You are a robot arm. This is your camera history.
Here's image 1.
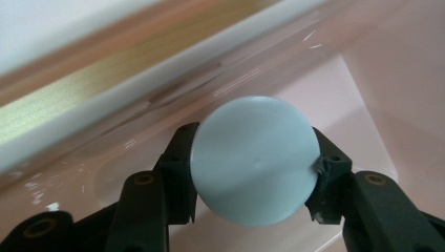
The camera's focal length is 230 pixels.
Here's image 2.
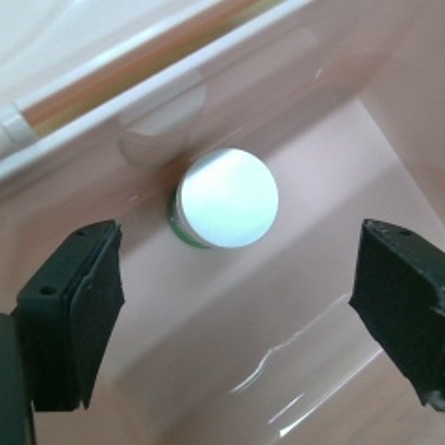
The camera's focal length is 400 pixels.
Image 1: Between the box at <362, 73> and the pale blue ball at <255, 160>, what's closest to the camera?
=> The pale blue ball is nearer.
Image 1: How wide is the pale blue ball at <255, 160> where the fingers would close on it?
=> Looks like 4.3 centimetres.
